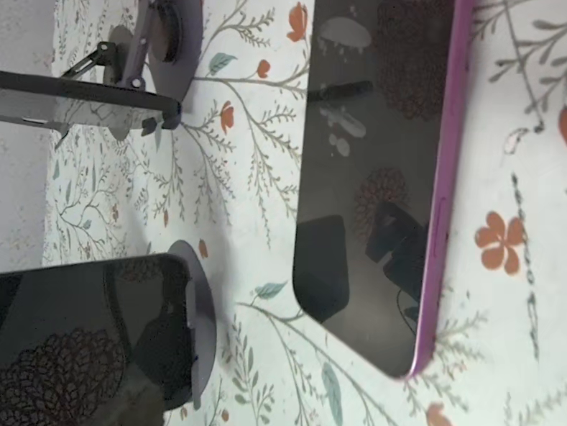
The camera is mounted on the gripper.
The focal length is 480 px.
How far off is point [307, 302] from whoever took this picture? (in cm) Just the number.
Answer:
20.0
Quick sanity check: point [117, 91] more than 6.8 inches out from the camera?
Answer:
Yep.
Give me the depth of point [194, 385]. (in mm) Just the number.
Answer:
274
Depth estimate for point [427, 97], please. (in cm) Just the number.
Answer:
13.5
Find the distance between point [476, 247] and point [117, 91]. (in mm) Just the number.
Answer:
208
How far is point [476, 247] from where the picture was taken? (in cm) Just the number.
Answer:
13.6
